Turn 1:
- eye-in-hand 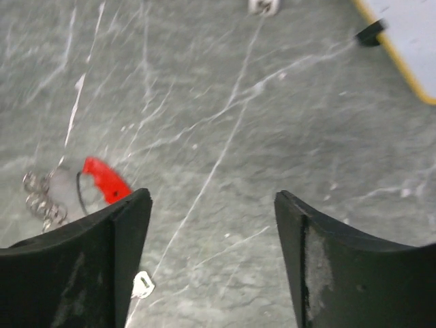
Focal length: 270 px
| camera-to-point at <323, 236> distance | 79mm |
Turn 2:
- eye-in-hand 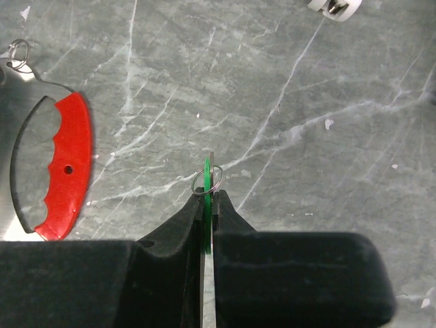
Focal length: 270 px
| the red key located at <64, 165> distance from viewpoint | 202mm |
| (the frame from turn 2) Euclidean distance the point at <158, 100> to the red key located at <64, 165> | 87mm |
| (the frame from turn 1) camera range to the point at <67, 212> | 307mm |
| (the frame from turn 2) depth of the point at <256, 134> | 228mm |
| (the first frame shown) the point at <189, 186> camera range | 307mm |
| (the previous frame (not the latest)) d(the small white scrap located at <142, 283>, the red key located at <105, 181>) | 122mm |
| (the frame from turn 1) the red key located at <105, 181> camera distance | 313mm |
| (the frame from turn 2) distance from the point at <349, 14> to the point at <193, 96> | 147mm |
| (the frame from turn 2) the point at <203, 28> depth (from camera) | 221mm |
